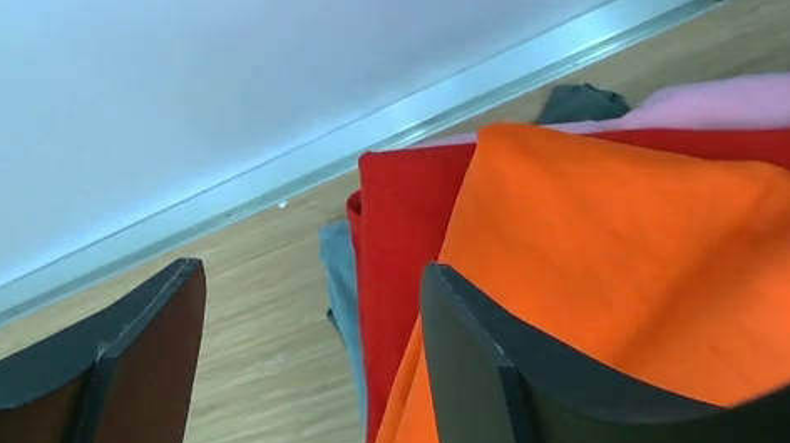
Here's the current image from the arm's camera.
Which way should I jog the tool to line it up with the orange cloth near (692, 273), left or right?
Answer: From what I can see, right.
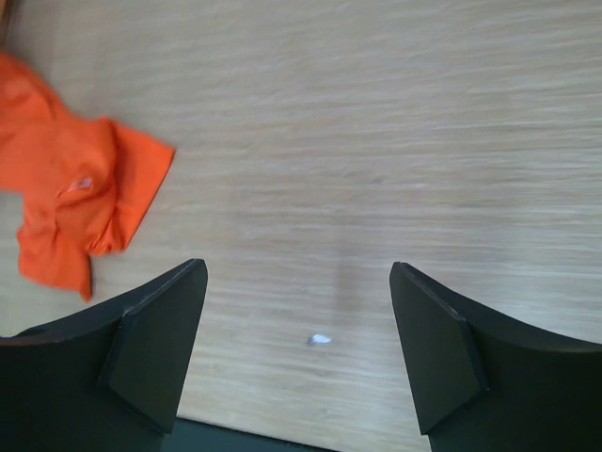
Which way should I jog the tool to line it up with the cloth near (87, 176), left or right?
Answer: From what I can see, left.
